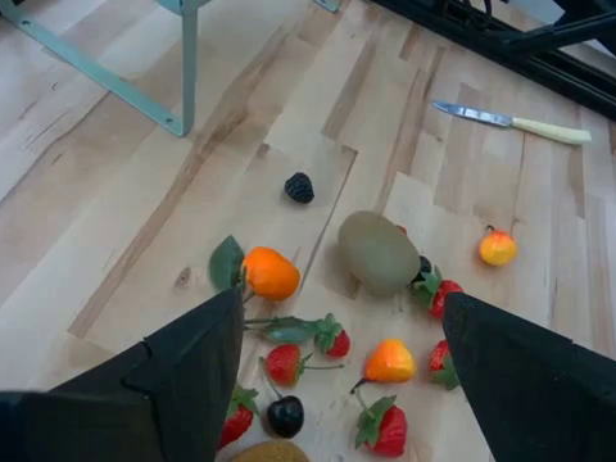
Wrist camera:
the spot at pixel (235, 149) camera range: 0.379 meters
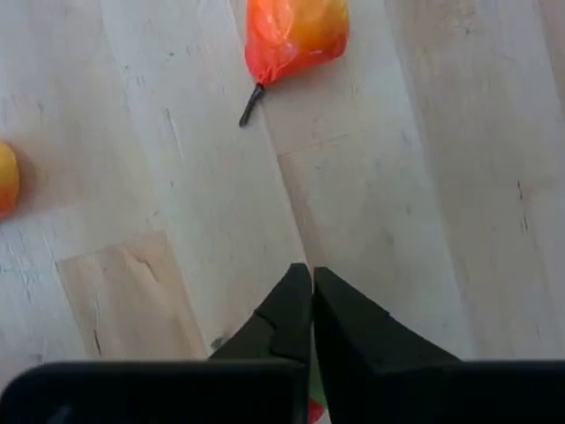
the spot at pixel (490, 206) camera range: 0.125 meters
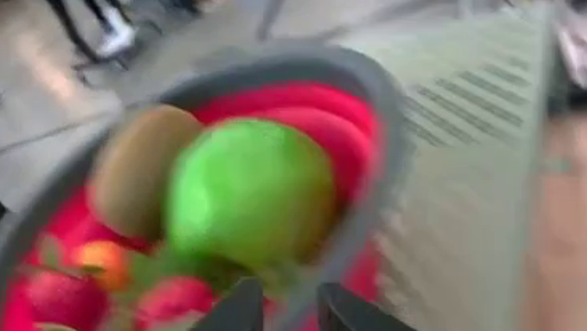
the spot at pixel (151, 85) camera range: 3.302 meters
